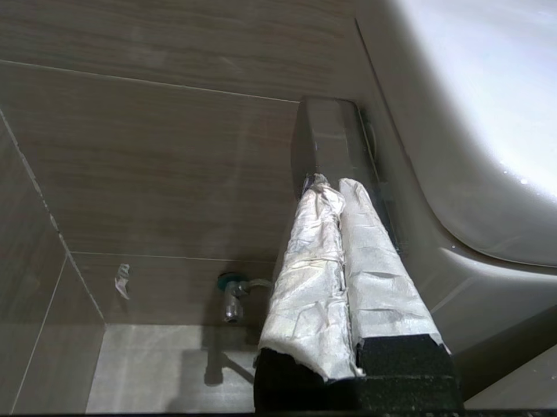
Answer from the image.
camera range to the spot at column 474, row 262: 131 mm
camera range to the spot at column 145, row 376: 750 mm
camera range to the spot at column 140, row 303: 719 mm
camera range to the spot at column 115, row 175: 445 mm
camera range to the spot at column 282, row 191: 508 mm
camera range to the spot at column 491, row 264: 129 mm
